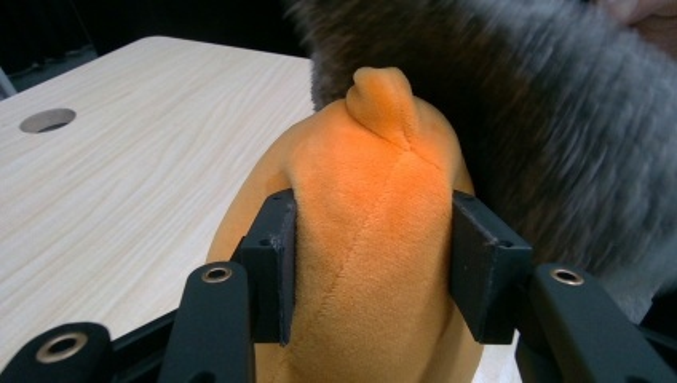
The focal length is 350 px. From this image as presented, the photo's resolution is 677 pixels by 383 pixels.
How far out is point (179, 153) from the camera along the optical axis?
32.3cm

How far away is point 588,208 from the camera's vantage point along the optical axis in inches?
4.11

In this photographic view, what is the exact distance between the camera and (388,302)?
8.1cm

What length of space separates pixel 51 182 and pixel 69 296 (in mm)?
129

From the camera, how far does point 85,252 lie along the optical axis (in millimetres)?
239

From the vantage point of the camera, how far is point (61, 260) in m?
0.23

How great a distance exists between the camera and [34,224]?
257mm

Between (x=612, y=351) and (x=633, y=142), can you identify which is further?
(x=633, y=142)

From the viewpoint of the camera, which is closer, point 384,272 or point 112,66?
point 384,272

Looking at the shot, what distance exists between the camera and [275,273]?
0.07m

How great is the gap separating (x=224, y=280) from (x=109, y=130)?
14.31 inches

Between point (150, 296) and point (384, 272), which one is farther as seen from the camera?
point (150, 296)

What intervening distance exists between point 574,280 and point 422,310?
0.03 meters

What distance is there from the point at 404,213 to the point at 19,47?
2271 mm

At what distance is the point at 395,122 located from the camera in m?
0.09

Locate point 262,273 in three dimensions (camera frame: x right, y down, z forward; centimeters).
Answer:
(-1.5, 1.7, 7.0)

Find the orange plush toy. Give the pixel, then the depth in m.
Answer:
[376, 222], 0.082 m

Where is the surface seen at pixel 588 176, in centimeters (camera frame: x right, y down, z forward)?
(7.4, -0.5, 10.3)
